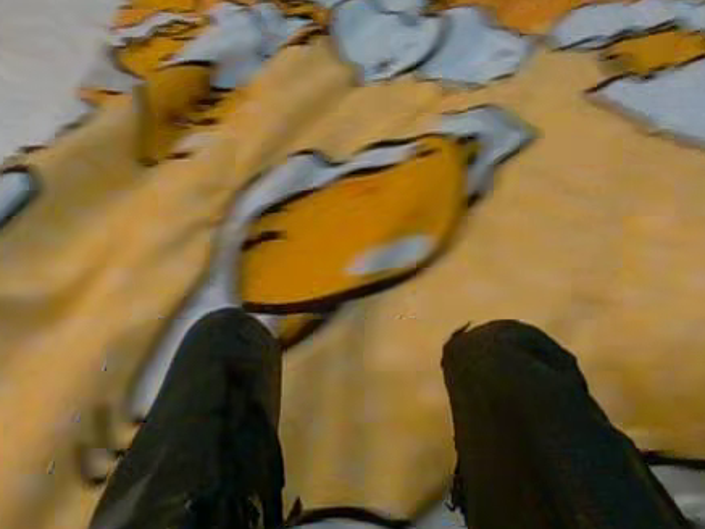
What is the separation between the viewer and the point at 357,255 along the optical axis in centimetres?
31.6

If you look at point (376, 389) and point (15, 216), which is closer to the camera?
point (376, 389)

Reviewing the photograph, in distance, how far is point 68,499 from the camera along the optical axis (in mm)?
269

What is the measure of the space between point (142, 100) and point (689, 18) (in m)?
0.41

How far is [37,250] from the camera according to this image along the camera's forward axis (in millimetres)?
339

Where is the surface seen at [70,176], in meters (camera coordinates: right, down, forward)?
(-0.162, -0.050, 0.370)

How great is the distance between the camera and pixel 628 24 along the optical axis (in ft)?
1.69

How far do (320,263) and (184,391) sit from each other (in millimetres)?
241

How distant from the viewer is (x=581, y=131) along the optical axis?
393 mm

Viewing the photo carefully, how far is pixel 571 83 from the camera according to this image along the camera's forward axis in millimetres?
446

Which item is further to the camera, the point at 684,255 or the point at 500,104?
the point at 500,104

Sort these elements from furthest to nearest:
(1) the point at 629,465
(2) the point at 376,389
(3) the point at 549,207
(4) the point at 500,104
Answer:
(4) the point at 500,104
(3) the point at 549,207
(2) the point at 376,389
(1) the point at 629,465

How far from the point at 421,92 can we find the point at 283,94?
9.6 centimetres

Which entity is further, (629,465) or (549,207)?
(549,207)

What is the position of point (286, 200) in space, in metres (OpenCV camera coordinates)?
(-0.037, -0.034, 0.360)

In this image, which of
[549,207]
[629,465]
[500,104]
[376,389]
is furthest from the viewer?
[500,104]

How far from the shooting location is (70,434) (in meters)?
0.28

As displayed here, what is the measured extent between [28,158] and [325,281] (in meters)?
0.19

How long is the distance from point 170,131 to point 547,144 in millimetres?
241

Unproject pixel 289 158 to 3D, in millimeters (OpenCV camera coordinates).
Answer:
(-38, -62, 389)

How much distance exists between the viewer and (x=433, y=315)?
0.28m

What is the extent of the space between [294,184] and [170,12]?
45.2 centimetres

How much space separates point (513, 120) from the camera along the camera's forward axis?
1.342ft
